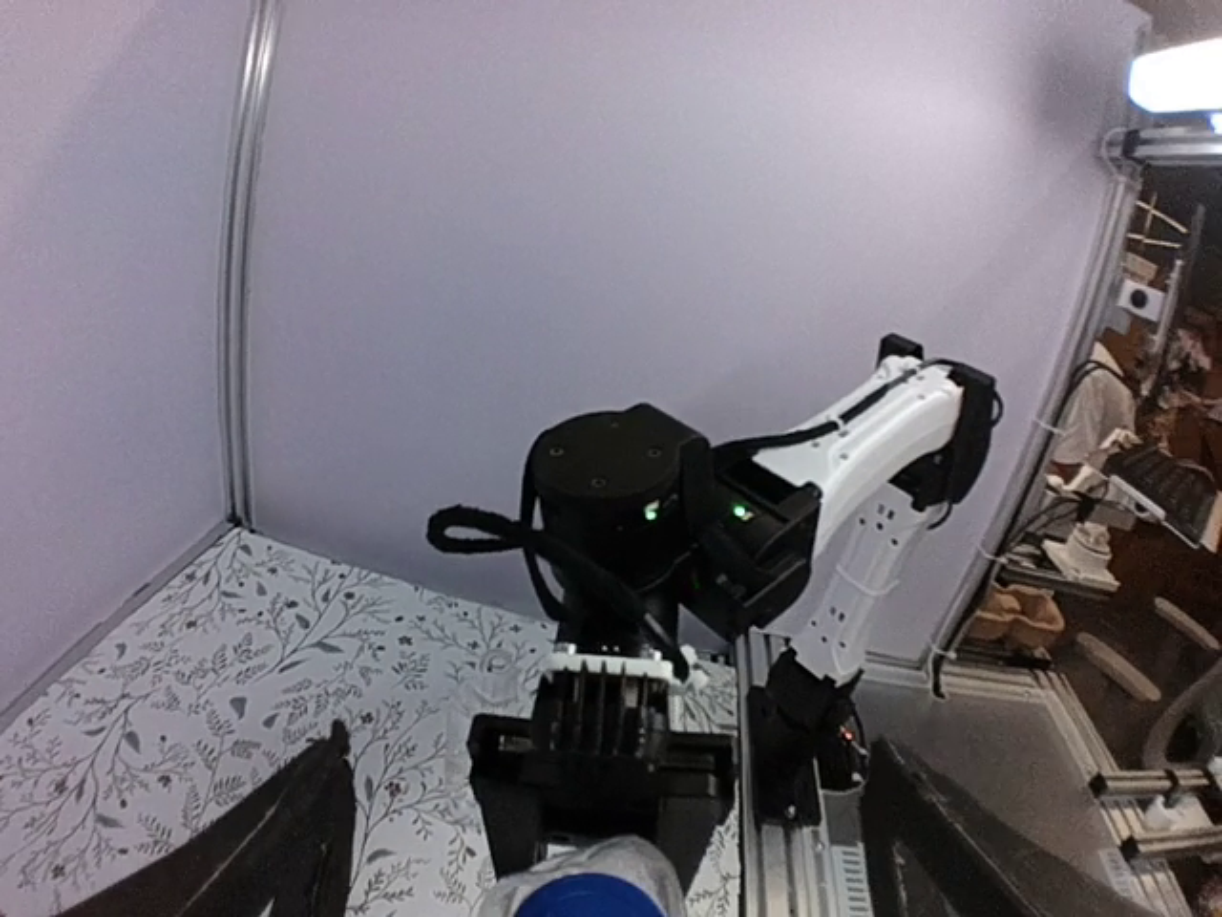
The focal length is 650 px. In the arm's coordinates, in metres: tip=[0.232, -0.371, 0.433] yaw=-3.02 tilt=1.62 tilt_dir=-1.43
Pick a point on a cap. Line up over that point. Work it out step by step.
Cap: at (583, 895)
Going straight down, the gripper lands at: (574, 871)
Error right in the picture ≈ 0.002 m
Error up in the picture ≈ -0.005 m
Picture right, in the arm's axes = (cos(yaw), sin(yaw)) = (cos(-3.02), sin(-3.02)) = (-0.993, -0.121)
Picture up, in the arm's axes = (-sin(yaw), cos(yaw)) = (0.121, -0.993)
Move = error right * picture right + error up * picture up = 0.002 * (-0.993, -0.121) + (-0.005) * (0.121, -0.993) = (-0.003, 0.005) m
Goal = tip + move = (0.232, -0.371) + (-0.003, 0.005) = (0.229, -0.366) m
Distance to move = sqrt((-0.003)^2 + 0.005^2) = 0.006 m
Lined up already (within 0.02 m)? 0.006 < 0.02, so yes
